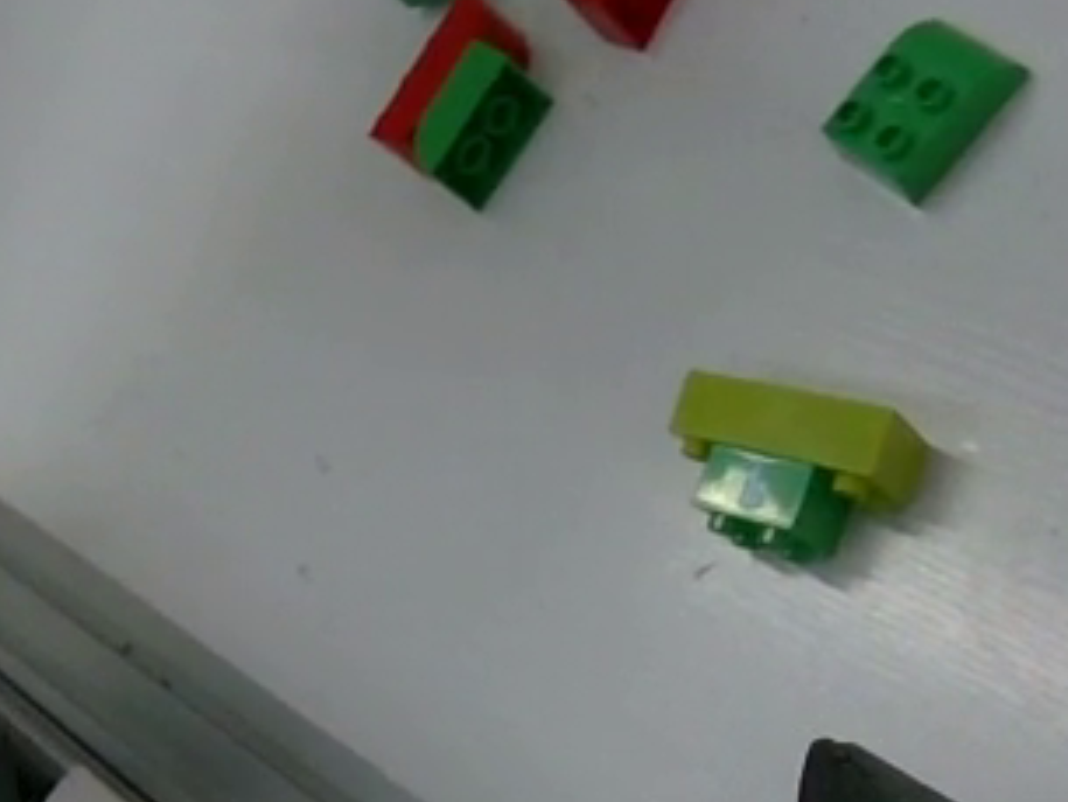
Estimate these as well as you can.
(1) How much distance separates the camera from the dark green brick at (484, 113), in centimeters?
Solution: about 46.8 centimeters
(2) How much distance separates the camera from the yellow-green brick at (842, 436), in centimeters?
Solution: about 36.3 centimeters
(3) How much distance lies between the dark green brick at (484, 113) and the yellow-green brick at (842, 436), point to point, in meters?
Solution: about 0.186 meters
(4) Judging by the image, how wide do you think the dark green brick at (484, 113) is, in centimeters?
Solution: about 3.5 centimeters
